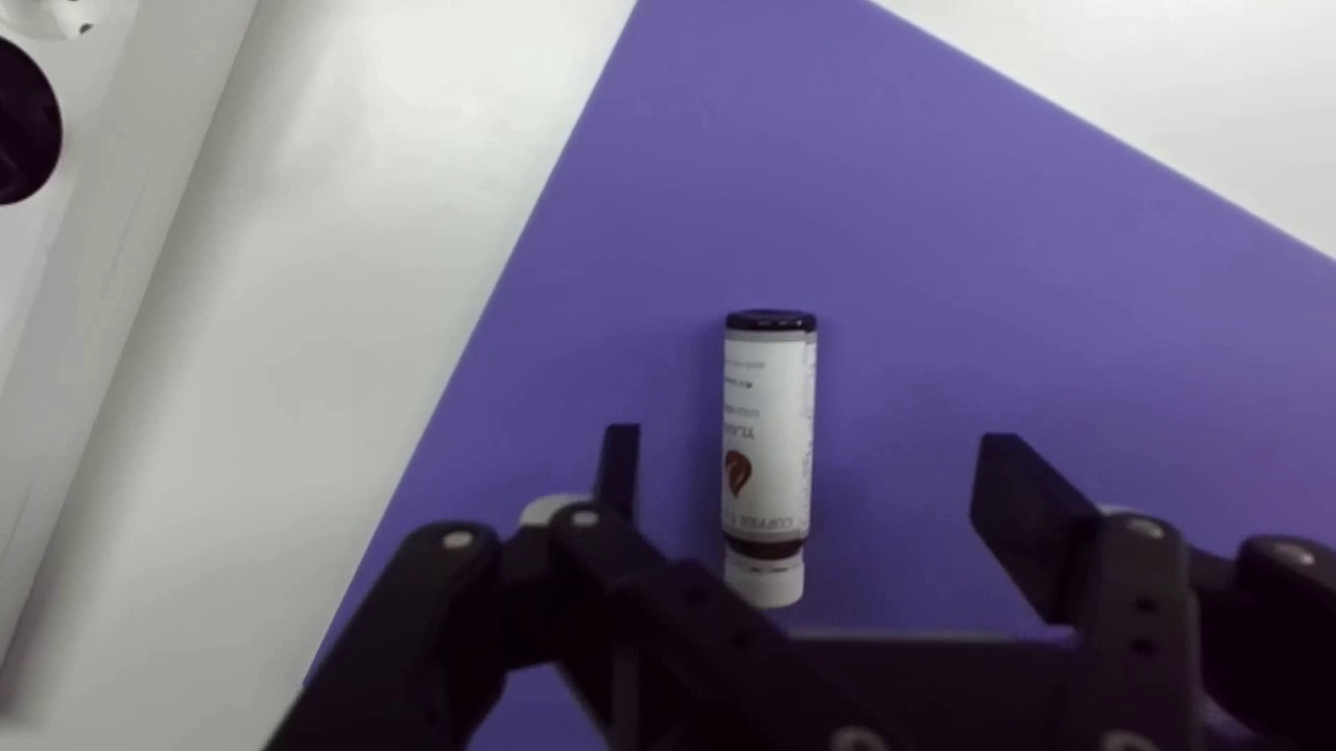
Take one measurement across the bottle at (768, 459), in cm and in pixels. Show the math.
Physical span ≈ 2.4 cm
Edge pixels: (722, 458), (812, 460)
Apparent span = √((812 − 722)² + (460 − 458)²) = 90 px
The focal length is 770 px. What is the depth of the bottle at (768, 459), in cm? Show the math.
Depth = focal length × physical span / apparent span = 770 × 2.4 / 90 = 20.5 cm
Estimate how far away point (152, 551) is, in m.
0.243
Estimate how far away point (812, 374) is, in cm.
19.9
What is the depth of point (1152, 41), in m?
0.193
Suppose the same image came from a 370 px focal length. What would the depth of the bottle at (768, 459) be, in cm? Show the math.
Depth = focal length × physical span / apparent span = 370 × 2.4 / 90 = 9.9 cm
